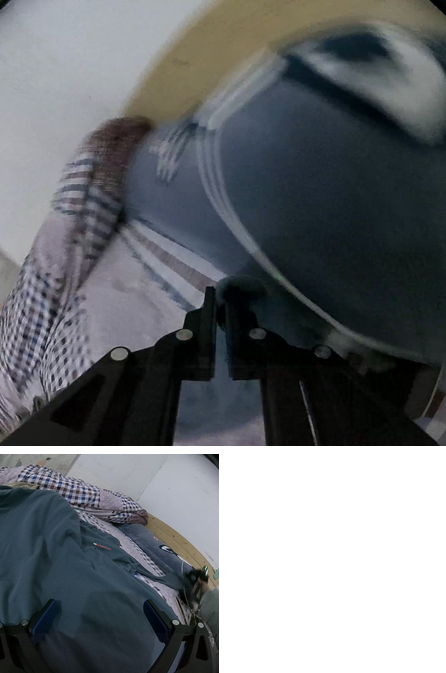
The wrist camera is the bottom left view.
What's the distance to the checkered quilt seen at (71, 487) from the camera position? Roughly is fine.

54 cm

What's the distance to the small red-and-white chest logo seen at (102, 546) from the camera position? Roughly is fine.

30 cm

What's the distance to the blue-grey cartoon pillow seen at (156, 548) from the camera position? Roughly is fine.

75 cm

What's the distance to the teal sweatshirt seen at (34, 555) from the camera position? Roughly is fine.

12 cm

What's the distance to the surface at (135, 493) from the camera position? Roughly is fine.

126 cm

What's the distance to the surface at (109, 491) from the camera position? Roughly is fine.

91 cm

